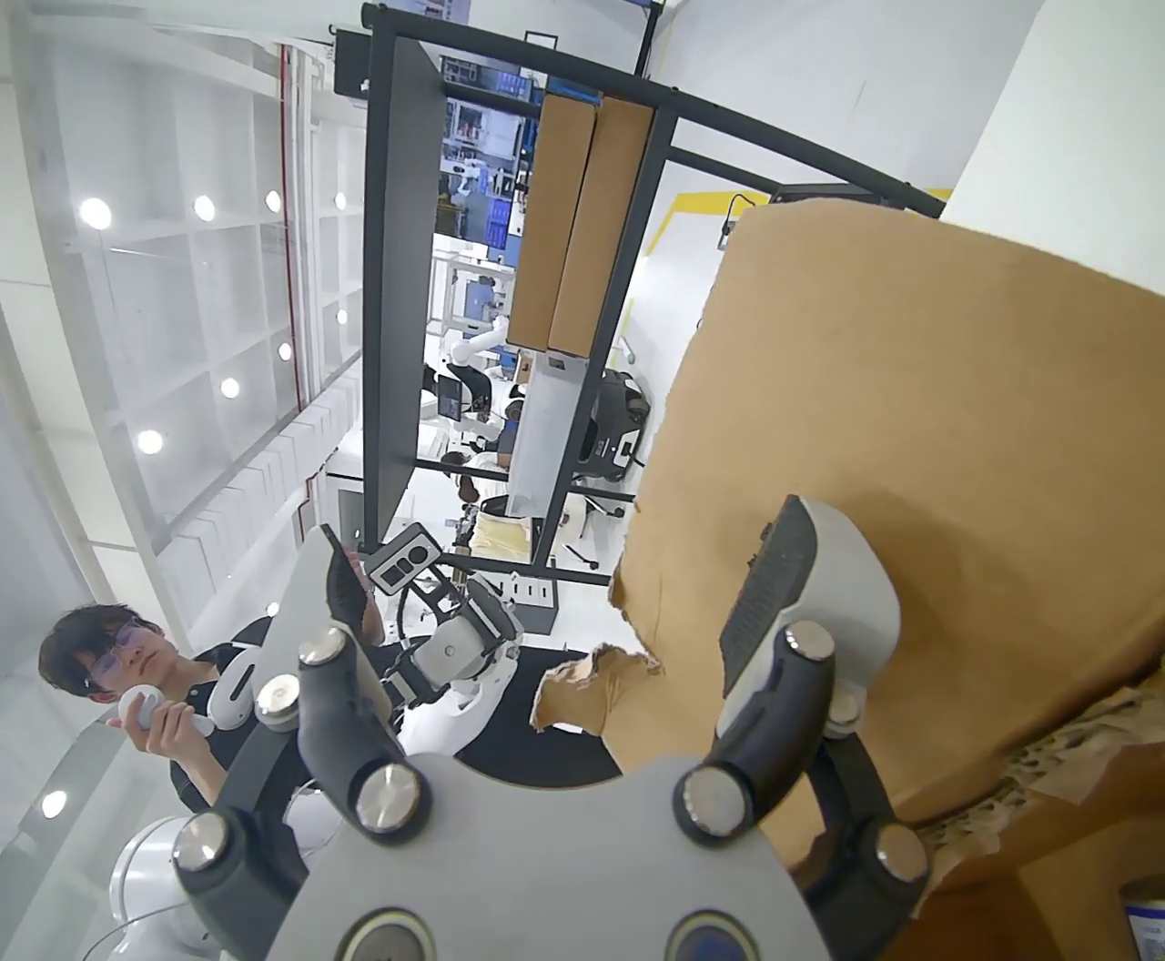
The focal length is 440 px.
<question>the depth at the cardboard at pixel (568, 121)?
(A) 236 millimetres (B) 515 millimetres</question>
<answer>(B)</answer>
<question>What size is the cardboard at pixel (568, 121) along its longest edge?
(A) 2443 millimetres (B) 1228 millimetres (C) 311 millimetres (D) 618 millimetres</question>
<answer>(C)</answer>
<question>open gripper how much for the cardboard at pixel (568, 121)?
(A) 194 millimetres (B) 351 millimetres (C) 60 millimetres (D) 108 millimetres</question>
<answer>(C)</answer>
